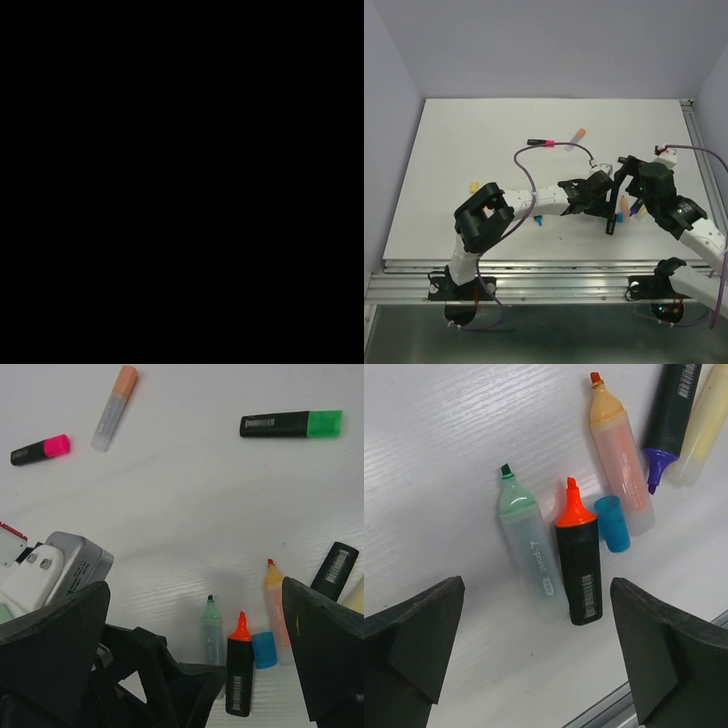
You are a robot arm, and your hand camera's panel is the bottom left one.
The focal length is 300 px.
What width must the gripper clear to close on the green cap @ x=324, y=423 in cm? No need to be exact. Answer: 3 cm.
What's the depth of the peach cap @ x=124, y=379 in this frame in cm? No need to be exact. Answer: 39 cm.
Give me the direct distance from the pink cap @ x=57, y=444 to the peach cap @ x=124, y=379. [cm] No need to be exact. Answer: 13 cm.
